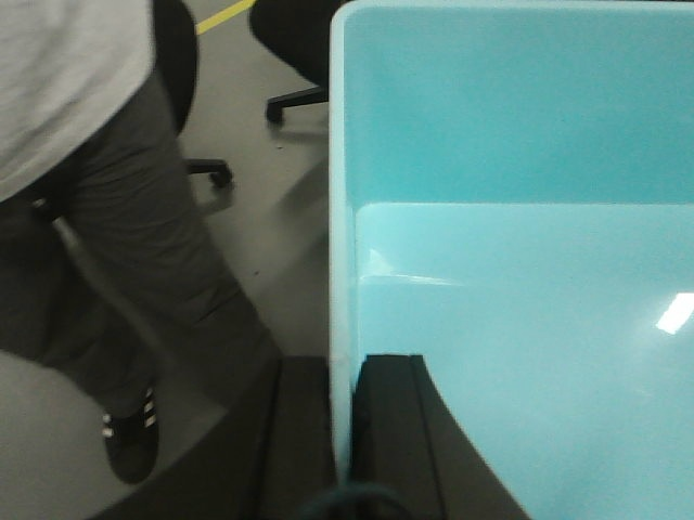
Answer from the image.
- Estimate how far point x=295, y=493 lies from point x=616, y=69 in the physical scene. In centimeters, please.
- ~21.0 centimetres
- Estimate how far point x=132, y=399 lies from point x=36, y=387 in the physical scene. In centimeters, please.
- ~31.6 centimetres
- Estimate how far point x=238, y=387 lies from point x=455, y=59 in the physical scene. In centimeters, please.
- ~78.8 centimetres
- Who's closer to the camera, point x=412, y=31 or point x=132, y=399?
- point x=412, y=31
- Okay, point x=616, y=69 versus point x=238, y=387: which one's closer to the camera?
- point x=616, y=69
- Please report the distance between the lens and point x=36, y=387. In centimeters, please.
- ~122.1 centimetres
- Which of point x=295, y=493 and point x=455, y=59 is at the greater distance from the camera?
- point x=455, y=59
